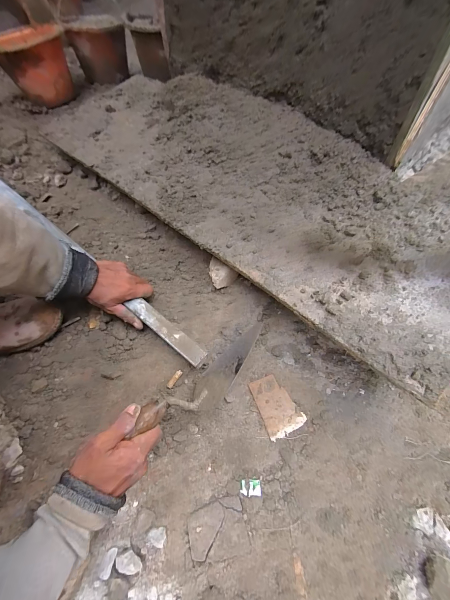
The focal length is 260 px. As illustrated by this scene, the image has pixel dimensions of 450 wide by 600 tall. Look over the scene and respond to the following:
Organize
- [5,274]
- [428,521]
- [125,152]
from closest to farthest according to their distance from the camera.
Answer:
[5,274]
[428,521]
[125,152]

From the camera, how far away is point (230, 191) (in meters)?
0.510

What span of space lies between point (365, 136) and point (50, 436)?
2.470 feet

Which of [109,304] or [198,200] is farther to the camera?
[198,200]

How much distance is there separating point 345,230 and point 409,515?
44.2 cm

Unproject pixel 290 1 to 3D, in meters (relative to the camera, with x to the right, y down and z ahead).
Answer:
(0.109, -0.497, 0.429)

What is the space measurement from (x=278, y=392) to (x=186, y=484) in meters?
0.198

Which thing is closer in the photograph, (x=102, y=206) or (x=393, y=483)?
(x=393, y=483)

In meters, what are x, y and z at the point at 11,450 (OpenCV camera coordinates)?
(-0.311, 0.220, 0.375)

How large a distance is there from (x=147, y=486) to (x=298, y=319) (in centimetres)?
36.5

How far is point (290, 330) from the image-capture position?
485 mm

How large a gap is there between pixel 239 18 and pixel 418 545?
930 millimetres

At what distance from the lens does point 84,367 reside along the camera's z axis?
1.454ft

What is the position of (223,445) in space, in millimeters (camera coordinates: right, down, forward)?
(-2, 231, 408)

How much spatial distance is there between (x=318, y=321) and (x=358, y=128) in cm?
39.8

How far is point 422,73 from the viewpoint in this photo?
384 mm

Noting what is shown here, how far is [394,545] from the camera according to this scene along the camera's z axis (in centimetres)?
34.9

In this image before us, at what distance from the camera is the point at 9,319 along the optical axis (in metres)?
0.432

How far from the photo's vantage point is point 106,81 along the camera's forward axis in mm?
963

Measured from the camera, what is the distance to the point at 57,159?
0.752 metres

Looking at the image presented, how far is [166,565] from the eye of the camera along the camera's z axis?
329mm

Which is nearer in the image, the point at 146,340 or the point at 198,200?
the point at 146,340

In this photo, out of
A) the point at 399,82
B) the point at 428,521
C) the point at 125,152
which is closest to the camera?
the point at 428,521
